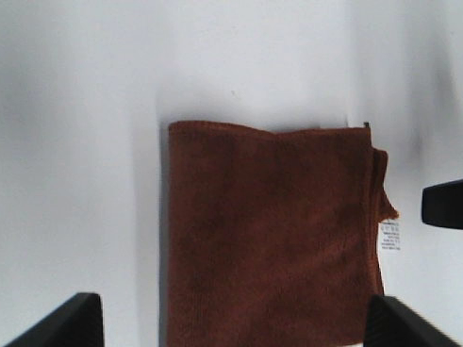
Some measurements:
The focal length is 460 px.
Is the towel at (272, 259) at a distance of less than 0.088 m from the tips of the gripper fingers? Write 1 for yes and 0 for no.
0
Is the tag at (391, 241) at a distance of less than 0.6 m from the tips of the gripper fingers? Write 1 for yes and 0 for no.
1
